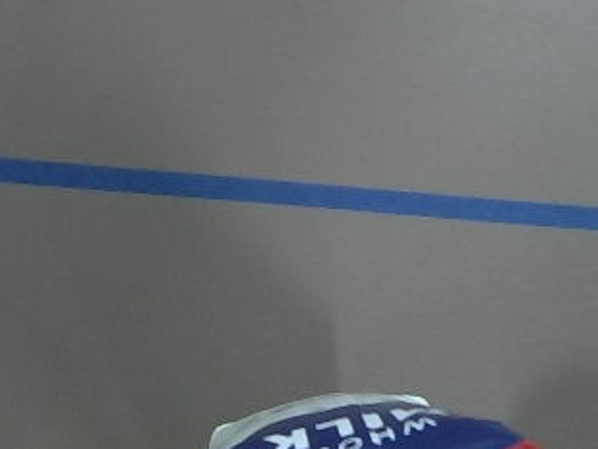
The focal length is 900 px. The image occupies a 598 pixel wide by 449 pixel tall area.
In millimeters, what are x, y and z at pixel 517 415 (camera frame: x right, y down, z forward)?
(90, 78, 370)

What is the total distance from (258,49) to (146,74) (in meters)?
0.05

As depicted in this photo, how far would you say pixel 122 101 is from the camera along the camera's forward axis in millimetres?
366

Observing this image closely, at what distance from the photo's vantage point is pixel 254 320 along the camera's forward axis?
0.36 metres

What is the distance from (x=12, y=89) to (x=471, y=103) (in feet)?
0.62

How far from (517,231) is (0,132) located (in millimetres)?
215

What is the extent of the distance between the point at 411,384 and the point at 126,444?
0.11 meters

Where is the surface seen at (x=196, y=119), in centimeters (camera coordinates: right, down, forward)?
(-4.2, -4.3, 36.9)

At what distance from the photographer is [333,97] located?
0.38 m

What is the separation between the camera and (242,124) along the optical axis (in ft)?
1.21

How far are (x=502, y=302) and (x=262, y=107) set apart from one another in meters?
0.13

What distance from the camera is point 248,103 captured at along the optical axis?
1.218 ft

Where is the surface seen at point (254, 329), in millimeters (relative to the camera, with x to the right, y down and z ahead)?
(-18, 42, 364)

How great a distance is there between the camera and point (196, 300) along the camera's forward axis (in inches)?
14.27

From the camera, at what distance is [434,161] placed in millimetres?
377

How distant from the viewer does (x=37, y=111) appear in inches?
14.28

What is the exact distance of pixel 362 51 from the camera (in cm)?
37.8

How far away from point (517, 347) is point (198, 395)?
0.13 metres
